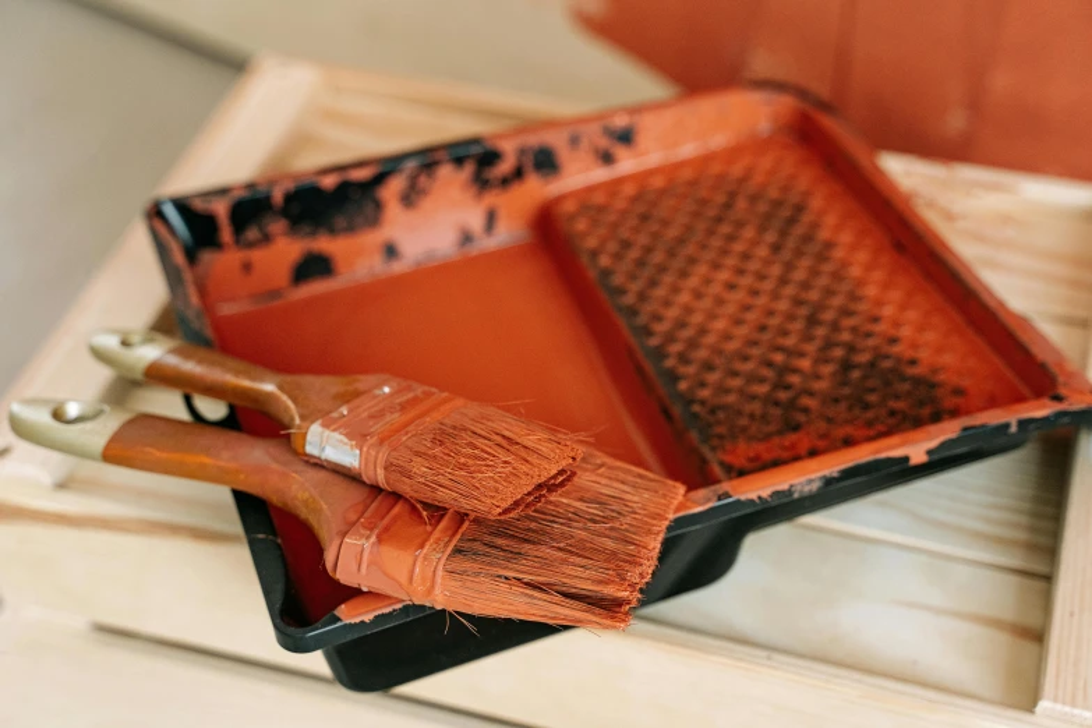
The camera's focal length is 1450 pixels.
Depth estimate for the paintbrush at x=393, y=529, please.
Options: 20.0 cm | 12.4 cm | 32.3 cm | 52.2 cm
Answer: 52.2 cm
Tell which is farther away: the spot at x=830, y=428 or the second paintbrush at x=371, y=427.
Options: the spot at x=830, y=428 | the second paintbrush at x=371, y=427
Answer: the spot at x=830, y=428
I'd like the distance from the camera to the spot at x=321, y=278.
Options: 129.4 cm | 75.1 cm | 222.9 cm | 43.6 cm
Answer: 75.1 cm
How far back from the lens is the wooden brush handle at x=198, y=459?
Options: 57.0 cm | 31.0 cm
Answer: 57.0 cm
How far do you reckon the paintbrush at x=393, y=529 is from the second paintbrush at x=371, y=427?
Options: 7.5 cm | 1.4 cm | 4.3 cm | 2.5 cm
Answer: 4.3 cm
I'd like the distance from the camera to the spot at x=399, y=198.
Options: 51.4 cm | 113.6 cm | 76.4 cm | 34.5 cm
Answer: 76.4 cm
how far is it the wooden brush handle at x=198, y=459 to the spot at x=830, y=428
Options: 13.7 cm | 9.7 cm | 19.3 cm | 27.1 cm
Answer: 27.1 cm
